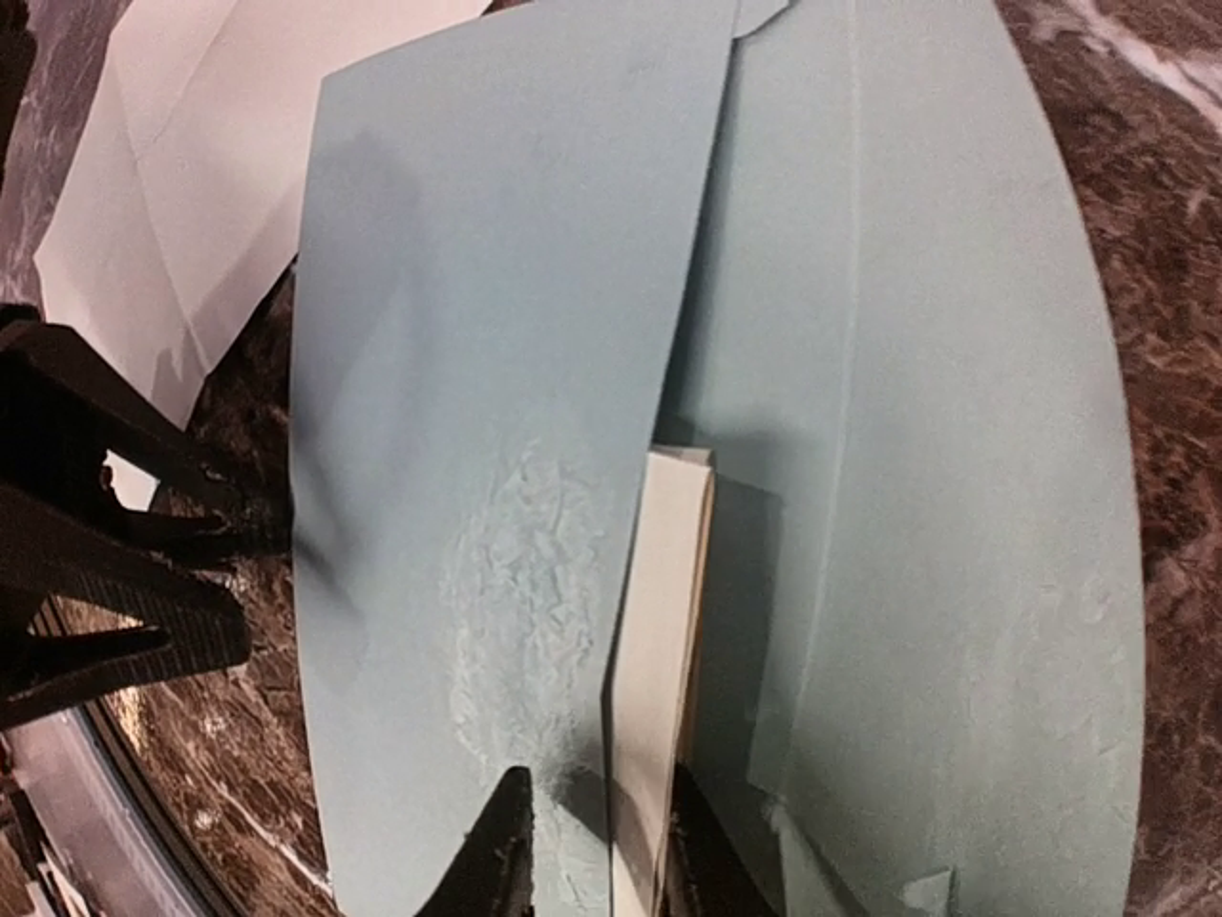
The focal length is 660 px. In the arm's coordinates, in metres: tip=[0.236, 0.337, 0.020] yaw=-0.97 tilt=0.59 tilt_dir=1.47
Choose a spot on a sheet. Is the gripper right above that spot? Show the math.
Sheet: at (510, 163)
Spot straight below the gripper: (611, 776)
Gap right in the image ~ -0.017 m
Gap up in the image ~ 0.100 m
Image right, in the arm's axes = (cos(yaw), sin(yaw)) = (cos(-0.97), sin(-0.97)) = (0.565, -0.825)
Image up, in the arm's axes = (-sin(yaw), cos(yaw)) = (0.825, 0.565)
Move = gap right * image right + gap up * image up = -0.017 * (0.565, -0.825) + 0.100 * (0.825, 0.565) = (0.073, 0.071) m
Target = tip + move = (0.236, 0.337) + (0.073, 0.071) = (0.309, 0.408) m
Distance to move = sqrt(0.073**2 + 0.071**2) = 0.102 m
Lined up (within 0.02 m)? 0.102 >= 0.02, so no
